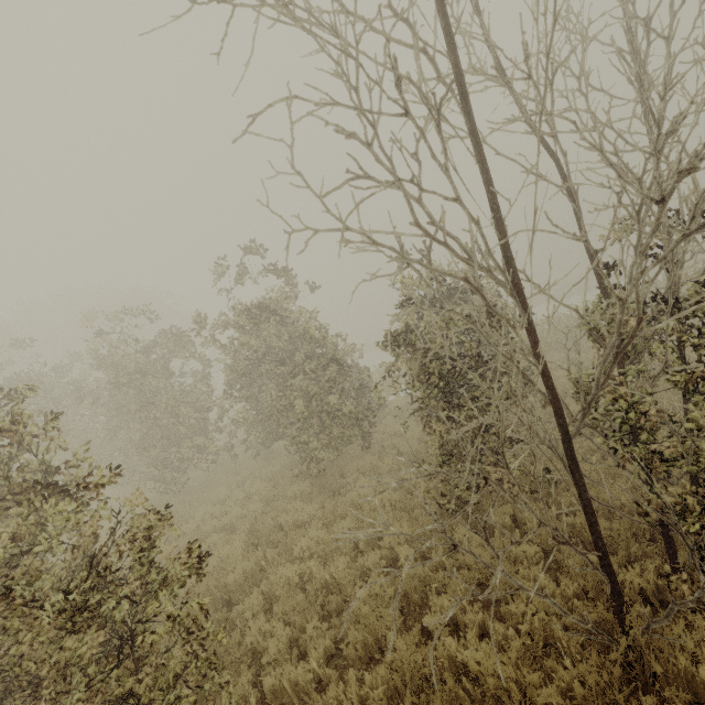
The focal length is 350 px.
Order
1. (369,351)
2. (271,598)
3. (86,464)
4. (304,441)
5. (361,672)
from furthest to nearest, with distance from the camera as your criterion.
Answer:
(369,351)
(86,464)
(304,441)
(271,598)
(361,672)

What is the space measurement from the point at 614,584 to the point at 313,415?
7980mm

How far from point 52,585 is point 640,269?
627 centimetres

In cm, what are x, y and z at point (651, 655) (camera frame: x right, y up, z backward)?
(280, -284, -330)

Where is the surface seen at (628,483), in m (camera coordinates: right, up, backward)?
(4.71, -2.23, -6.02)

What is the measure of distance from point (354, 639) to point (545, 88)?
6.31m

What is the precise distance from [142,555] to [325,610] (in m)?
3.75

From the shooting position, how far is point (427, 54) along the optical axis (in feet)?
12.1

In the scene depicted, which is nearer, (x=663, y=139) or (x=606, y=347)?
(x=663, y=139)

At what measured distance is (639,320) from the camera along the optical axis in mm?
3199

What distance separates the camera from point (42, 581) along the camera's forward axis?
329 cm

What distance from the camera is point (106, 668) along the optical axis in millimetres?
3160

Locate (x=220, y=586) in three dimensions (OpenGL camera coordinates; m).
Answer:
(-2.52, -4.48, -6.74)

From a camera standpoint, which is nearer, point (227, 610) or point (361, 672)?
point (361, 672)

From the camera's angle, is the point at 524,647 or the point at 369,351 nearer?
the point at 524,647

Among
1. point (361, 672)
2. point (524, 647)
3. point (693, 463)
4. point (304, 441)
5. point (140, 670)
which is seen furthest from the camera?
point (304, 441)

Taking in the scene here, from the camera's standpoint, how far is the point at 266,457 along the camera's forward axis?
13.4m

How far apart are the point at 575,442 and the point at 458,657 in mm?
5864

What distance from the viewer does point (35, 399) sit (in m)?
14.0

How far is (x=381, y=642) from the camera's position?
15.8ft

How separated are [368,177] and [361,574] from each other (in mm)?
6316

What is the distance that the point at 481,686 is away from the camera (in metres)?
3.69
